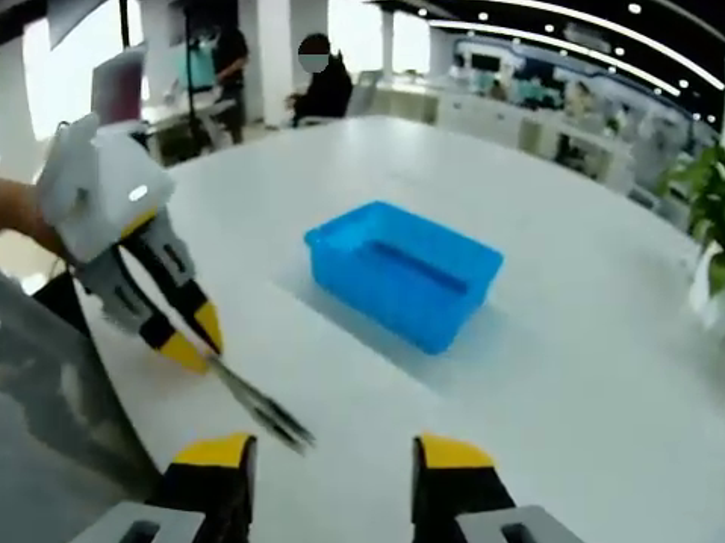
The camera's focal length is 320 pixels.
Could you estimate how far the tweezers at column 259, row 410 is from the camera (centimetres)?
Around 21.2 cm
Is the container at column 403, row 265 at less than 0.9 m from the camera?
Yes
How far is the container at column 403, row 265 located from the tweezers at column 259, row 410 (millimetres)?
Around 223 mm
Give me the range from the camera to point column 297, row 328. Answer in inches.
Around 11.1 in
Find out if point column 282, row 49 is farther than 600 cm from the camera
No
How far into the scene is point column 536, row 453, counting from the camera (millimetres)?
Around 189 mm
